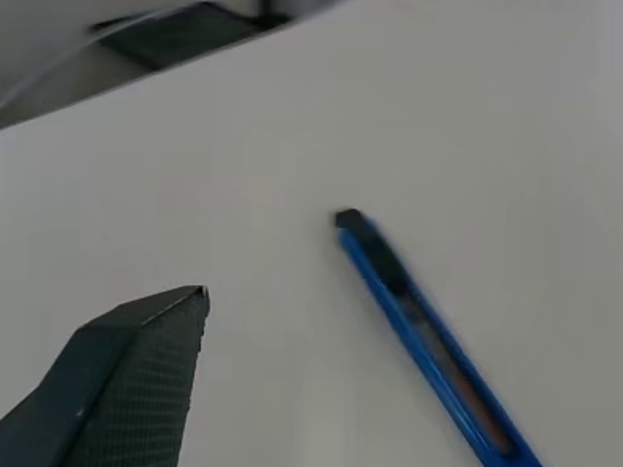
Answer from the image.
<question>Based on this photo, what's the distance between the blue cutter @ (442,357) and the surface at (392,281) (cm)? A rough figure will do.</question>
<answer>I'd say 3 centimetres.</answer>
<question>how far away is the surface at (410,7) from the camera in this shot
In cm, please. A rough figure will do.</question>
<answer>Maybe 41 centimetres.</answer>
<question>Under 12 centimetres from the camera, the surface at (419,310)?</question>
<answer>No.</answer>
